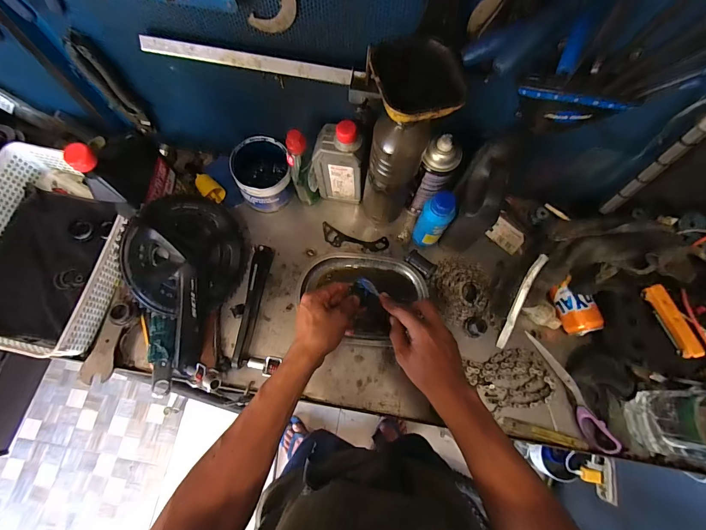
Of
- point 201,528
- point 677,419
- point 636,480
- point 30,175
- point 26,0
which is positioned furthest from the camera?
point 636,480

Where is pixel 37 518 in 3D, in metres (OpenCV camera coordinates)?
(-1.107, 0.889, 1.191)

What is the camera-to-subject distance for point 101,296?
1.841 ft

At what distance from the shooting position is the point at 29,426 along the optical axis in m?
1.26

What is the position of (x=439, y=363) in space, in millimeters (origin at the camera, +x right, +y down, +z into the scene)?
(109, 124, 425)

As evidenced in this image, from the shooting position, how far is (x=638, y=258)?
50.8 cm

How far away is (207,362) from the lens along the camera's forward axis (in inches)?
21.12

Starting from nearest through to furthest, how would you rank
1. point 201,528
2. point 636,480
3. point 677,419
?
point 201,528
point 677,419
point 636,480

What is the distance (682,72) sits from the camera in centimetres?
33.1

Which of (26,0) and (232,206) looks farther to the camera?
(232,206)

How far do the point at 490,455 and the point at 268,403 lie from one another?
26.0cm

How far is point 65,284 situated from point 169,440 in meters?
0.95

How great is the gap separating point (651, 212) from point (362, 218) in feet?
1.68

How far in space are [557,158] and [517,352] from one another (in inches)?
13.03

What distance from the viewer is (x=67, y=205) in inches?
24.34

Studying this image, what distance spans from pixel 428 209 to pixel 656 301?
377 mm

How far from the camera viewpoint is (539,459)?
1075mm

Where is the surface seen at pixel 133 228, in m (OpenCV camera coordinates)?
(-0.308, -0.051, 0.477)

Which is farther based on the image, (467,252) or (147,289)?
(467,252)

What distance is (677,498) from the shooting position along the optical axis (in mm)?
773

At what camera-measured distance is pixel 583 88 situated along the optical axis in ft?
1.21

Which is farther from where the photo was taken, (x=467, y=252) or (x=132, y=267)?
(x=467, y=252)

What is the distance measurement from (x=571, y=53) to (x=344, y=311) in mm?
366
